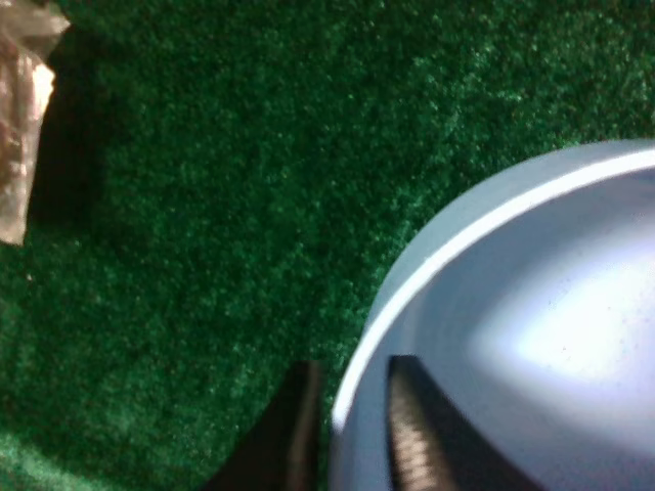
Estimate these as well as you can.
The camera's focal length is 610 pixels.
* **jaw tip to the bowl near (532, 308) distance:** 0.050 m.
